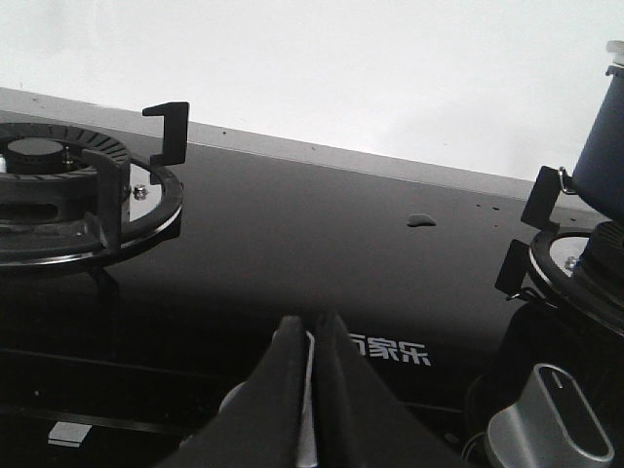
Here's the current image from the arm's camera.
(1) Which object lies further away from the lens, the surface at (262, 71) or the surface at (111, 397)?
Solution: The surface at (262, 71)
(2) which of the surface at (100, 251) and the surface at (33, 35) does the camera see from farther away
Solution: The surface at (33, 35)
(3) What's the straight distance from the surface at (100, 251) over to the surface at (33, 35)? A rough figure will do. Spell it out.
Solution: Thirty-seven centimetres
